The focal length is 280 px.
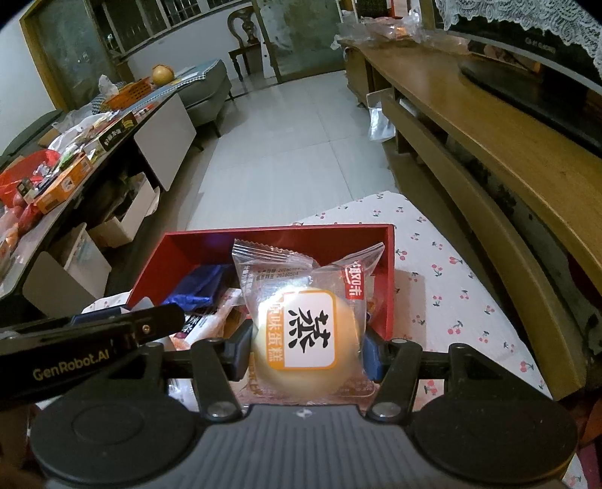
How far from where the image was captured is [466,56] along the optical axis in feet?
1.68

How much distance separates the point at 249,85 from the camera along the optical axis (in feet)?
7.45

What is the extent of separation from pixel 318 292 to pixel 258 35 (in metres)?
3.51

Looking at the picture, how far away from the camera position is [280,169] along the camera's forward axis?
105.9 centimetres

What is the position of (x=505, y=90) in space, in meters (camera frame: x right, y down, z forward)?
(0.326, -0.277, 0.298)

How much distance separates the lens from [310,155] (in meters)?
1.07

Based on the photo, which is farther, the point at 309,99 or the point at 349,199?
the point at 309,99

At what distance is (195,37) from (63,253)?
10.912ft

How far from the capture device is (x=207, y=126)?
5.285 ft

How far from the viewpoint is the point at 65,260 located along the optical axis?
19.40 inches

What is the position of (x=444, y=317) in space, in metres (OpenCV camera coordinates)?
(0.145, 0.056, 0.256)

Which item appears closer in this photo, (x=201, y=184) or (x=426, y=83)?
(x=426, y=83)

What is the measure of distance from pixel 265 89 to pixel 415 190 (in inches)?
78.39

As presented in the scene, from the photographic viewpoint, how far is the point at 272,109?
5.186 ft

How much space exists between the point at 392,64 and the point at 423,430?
69.5cm

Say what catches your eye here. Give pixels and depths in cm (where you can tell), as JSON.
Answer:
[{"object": "wooden TV stand", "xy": [489, 150], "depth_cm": 22.5}, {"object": "red box", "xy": [161, 259], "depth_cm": 32.8}, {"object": "cherry-print cloth", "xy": [452, 293], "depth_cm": 27.0}, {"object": "cluttered low table", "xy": [75, 165], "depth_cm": 50.2}, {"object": "blue foil packet", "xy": [196, 285], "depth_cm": 30.6}, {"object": "clear-wrapped round steamed cake", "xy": [301, 330]}]

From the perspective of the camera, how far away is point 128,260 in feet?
2.33

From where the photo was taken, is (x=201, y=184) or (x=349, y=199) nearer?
(x=349, y=199)
